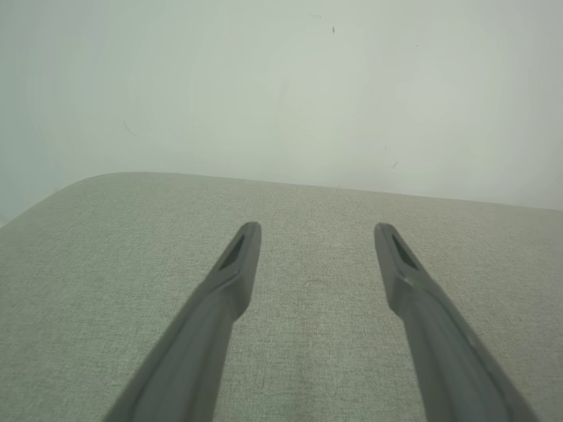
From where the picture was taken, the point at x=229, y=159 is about 26 inches away.
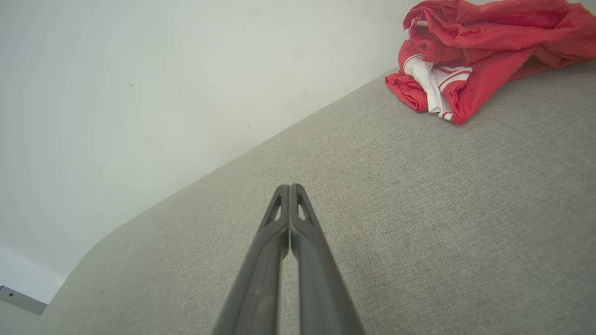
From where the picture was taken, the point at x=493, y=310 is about 5 inches away.
